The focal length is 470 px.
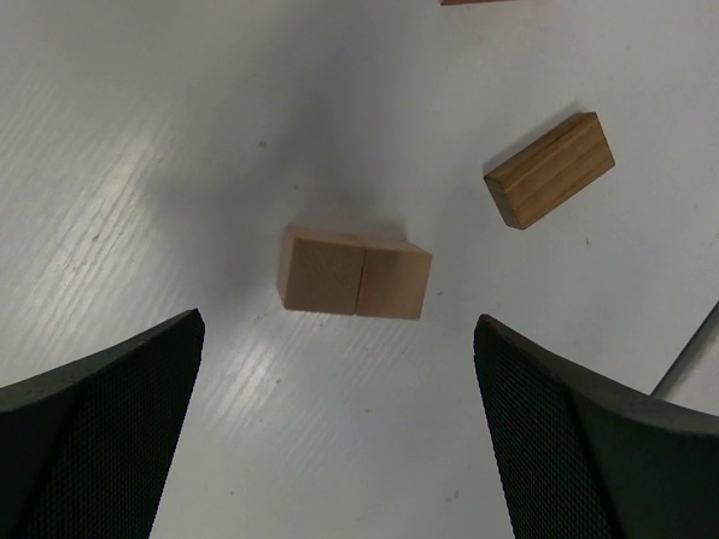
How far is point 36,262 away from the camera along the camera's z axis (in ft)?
0.617

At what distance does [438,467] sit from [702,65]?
0.260 meters

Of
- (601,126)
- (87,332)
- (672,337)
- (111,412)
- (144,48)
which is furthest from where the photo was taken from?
(672,337)

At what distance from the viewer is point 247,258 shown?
0.211m

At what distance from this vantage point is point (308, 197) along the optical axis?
0.211 m

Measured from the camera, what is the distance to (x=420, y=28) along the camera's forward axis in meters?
0.206

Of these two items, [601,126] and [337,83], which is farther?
[601,126]

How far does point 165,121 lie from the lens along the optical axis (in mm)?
188

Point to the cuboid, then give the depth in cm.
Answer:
[356,273], 19.5 cm

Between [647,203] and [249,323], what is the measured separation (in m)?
0.224

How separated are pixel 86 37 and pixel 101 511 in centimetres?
16.6

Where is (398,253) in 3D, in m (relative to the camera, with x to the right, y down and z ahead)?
(0.016, -0.007, 0.198)

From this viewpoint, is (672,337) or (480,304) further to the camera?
(672,337)

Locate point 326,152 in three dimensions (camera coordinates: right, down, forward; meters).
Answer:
(-0.015, -0.052, 0.208)

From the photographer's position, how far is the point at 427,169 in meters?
0.223

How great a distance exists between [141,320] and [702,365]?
328mm

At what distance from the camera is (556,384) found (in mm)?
90

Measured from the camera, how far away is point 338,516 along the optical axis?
25.9 cm
